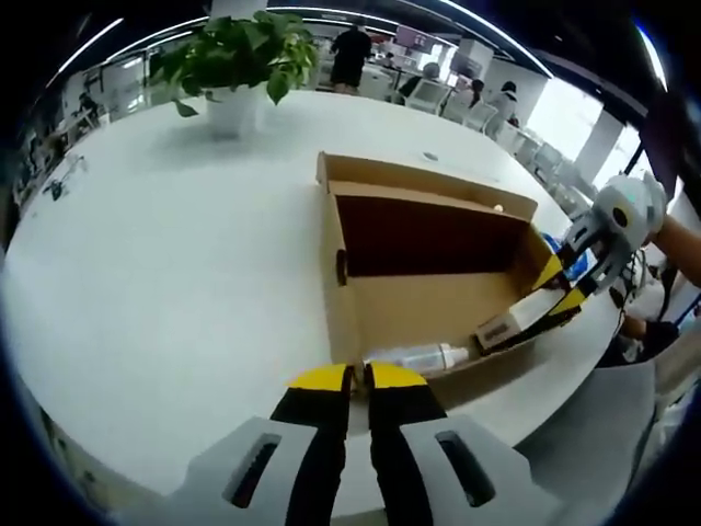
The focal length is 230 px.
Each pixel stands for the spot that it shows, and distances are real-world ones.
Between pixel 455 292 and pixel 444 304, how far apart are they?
28mm

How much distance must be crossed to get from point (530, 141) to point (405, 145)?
482.3 cm

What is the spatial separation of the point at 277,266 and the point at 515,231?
0.32m

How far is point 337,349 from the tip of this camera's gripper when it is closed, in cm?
7.4

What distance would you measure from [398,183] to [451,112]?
312.3 centimetres

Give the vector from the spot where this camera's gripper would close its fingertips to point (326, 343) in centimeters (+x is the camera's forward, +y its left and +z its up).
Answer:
(7.6, 2.7, -2.5)

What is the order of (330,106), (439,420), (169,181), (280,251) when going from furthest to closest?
(330,106)
(169,181)
(280,251)
(439,420)

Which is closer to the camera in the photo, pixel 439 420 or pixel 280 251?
pixel 439 420

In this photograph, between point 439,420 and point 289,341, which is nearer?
point 439,420

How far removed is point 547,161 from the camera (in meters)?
3.10

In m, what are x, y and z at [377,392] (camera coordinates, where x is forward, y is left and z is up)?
(0.082, -0.007, -0.053)

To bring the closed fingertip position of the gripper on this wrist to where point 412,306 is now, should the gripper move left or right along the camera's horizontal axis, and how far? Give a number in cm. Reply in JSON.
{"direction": "right", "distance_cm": 6.1}

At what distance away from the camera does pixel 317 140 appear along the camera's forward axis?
452mm

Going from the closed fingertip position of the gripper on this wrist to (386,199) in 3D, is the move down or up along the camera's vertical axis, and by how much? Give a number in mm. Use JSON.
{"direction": "up", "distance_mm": 106}

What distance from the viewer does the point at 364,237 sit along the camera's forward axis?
23.4 cm

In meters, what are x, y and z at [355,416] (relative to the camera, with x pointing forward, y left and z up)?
(0.164, 0.003, -0.132)

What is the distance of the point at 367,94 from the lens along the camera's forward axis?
2432 mm

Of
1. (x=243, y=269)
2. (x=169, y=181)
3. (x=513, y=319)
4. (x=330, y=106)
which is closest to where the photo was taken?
(x=513, y=319)

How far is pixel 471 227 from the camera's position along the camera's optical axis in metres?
0.26

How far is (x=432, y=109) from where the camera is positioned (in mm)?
2296

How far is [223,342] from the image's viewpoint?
17.5 cm

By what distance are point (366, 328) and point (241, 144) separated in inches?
17.13

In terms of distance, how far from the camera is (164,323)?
0.16 m

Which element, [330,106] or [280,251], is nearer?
[280,251]

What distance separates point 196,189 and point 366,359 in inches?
13.57

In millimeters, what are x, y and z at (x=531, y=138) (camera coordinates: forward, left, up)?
(3202, -3478, 2458)

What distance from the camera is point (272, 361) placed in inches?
7.02
